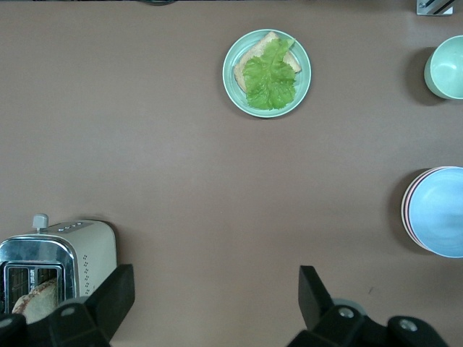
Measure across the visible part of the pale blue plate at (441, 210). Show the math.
Actual span ~ 18.3 cm
Opposite edges: (435, 171), (435, 253)
Apparent span = 253 - 171 = 82 px
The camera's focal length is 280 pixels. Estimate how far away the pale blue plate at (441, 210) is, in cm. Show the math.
Depth = focal length * actual span / apparent span = 280 * 18.3 / 82 = 62.5 cm
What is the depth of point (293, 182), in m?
0.660
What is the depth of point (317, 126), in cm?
65.6
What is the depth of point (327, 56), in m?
0.651
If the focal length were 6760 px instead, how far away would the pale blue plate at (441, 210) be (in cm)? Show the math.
Depth = focal length * actual span / apparent span = 6760 * 18.3 / 82 = 1508.6 cm
